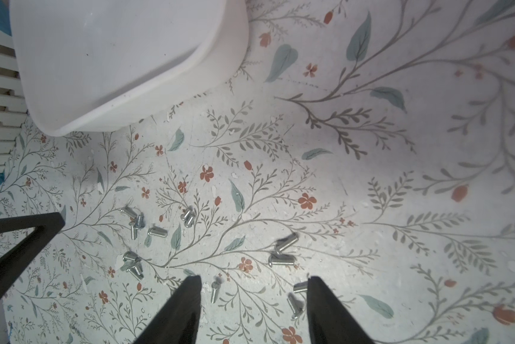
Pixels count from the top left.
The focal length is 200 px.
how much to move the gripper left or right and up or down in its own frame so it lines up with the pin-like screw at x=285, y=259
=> 3.0 cm right, 6.0 cm down.
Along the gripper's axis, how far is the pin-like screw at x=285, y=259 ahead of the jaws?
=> ~7.0 cm.
